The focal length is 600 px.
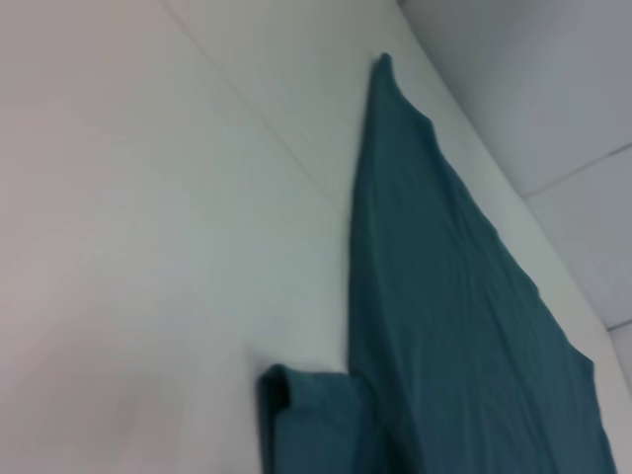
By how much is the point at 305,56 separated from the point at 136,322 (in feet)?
1.041

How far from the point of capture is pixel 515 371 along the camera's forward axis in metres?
0.550

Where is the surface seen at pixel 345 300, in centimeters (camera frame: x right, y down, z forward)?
(2.1, 3.5, 35.1)

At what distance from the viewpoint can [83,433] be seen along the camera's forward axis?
17.9cm

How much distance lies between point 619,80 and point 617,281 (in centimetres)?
39.6

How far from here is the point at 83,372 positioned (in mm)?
187

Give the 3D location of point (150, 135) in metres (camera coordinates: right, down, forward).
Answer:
(-0.070, -0.046, 0.266)

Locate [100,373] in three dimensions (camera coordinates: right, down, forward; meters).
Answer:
(-0.066, 0.042, 0.192)

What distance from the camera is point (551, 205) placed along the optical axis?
3.353 feet

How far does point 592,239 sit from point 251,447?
97.0 cm

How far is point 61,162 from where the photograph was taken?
21.7 cm

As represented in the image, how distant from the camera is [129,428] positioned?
7.57 inches

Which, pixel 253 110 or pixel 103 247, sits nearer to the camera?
pixel 103 247

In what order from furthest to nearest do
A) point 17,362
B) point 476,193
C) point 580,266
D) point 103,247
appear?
point 580,266 → point 476,193 → point 103,247 → point 17,362

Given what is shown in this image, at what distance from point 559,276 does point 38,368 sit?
95.1 cm

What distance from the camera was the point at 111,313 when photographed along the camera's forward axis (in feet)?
0.675

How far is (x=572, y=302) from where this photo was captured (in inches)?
38.86

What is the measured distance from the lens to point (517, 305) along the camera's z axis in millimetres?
660

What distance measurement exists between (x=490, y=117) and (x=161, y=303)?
0.815 meters

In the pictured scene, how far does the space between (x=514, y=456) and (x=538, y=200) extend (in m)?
0.653

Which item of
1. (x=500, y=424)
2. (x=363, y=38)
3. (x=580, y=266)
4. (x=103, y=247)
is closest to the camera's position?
(x=103, y=247)

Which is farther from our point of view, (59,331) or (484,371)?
(484,371)

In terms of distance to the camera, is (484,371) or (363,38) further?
(363,38)
